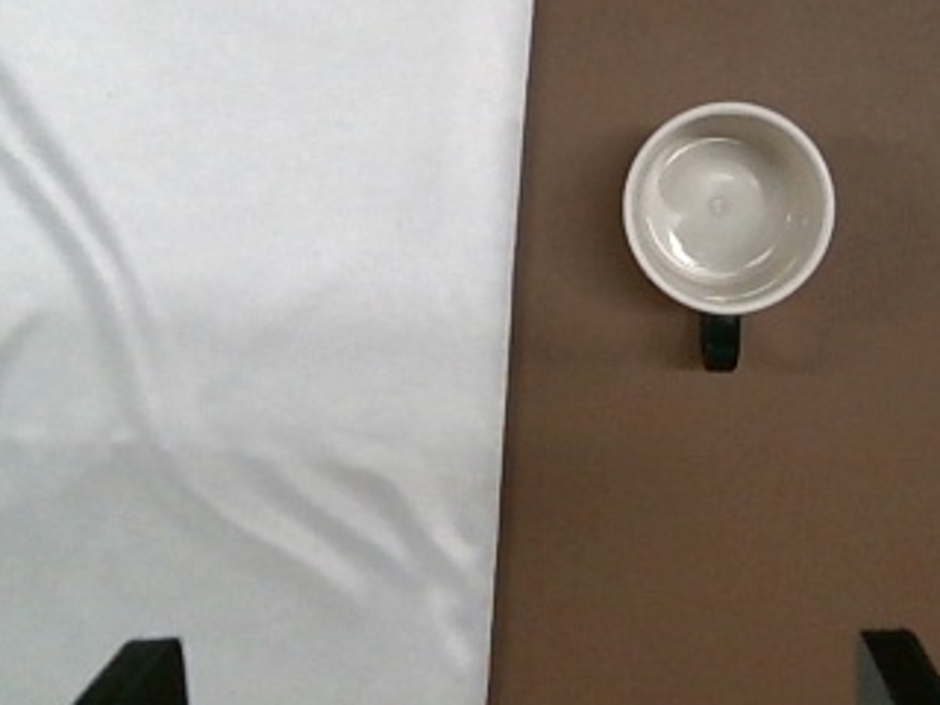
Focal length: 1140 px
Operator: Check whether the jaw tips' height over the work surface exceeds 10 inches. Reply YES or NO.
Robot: YES.
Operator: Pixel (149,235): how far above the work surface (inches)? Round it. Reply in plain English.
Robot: It's 0 inches up.
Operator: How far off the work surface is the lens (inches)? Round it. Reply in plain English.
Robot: The camera is at 23 inches.
